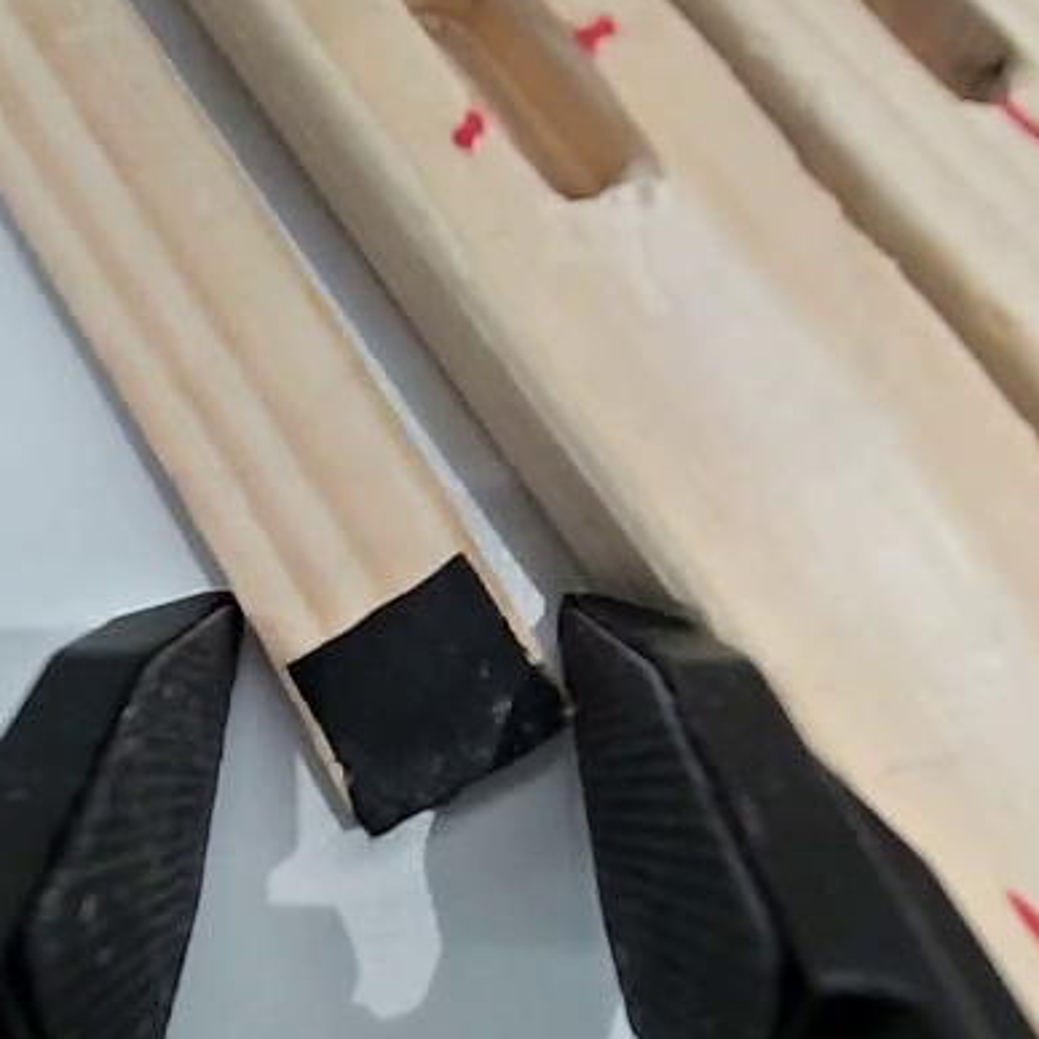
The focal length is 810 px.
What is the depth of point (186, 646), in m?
0.078
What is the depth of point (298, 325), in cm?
10.4
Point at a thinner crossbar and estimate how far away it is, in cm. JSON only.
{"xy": [194, 333], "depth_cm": 10.5}
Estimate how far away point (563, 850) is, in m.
0.097
